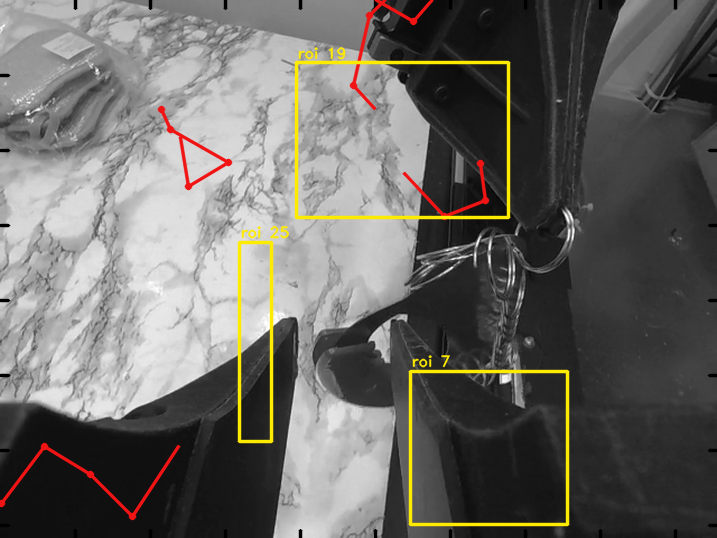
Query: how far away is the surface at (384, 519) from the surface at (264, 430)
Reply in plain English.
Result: distance from the surface at (264, 430) to the surface at (384, 519) is roughly 258 mm
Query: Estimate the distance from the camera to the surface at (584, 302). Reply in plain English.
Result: Relative to the camera, the surface at (584, 302) sits at a depth of 437 mm.
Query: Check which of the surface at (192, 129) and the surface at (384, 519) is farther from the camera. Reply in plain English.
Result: In this photo, of the surface at (192, 129) and the surface at (384, 519), the more distant one is the surface at (192, 129).
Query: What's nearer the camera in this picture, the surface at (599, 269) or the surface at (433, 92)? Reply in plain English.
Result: Of the surface at (599, 269) and the surface at (433, 92), the shallower in depth is the surface at (433, 92).
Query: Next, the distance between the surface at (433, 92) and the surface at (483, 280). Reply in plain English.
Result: The distance of the surface at (433, 92) from the surface at (483, 280) is about 80 mm.
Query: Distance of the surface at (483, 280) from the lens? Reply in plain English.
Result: From where the picture was taken, the surface at (483, 280) is about 153 mm away.
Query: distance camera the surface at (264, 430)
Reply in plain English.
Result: The surface at (264, 430) is at a depth of 97 mm.
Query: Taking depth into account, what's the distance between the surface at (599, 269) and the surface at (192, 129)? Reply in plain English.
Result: The direct distance between the surface at (599, 269) and the surface at (192, 129) works out to 479 mm.
